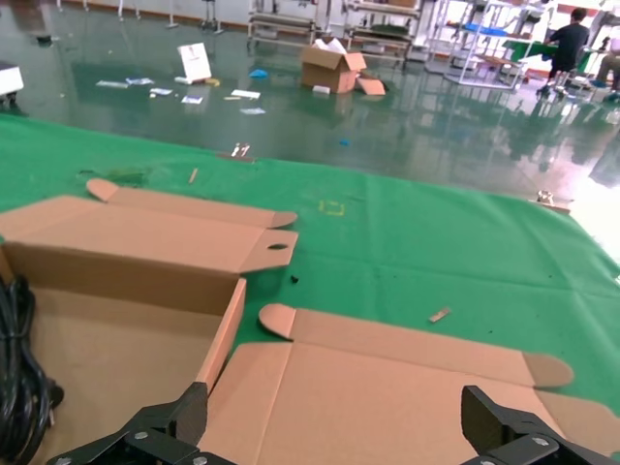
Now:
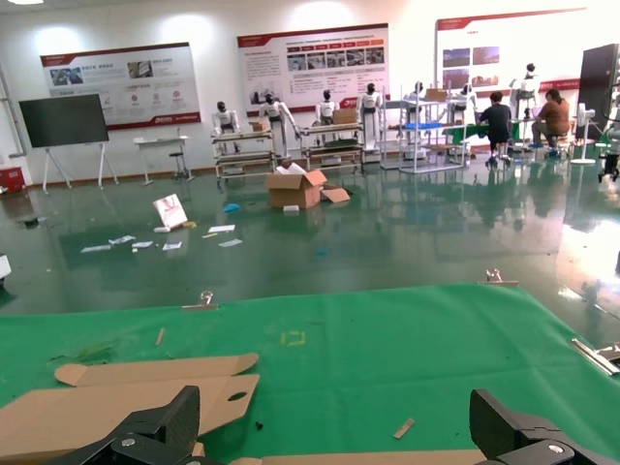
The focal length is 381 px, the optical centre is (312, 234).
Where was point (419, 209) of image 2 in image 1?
[451, 124]
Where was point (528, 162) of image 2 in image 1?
[582, 101]
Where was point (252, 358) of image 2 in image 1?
[290, 217]
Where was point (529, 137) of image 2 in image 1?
[594, 72]
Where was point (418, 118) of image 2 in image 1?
[482, 20]
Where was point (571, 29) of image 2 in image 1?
out of view
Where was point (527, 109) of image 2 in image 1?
[607, 39]
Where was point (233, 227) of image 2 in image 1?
[258, 95]
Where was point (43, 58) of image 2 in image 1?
out of view
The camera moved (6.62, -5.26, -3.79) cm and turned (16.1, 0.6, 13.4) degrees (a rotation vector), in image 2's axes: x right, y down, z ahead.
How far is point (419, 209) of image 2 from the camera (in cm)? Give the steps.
In image 1: (451, 124)
Lens distortion: small
Without the rotation = (451, 124) rotated by (-16.1, -0.6, -13.4) degrees = (424, 206)
Shift in x = 424 - 419 = 5 px, too small to triangulate
Depth by eye ≈ 424.0 cm
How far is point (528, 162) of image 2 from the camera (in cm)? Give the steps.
In image 1: (582, 101)
Lens distortion: small
Without the rotation = (582, 101) rotated by (-16.1, -0.6, -13.4) degrees = (533, 160)
Shift in x = 533 - 528 = 5 px, too small to triangulate
Depth by eye ≈ 623.6 cm
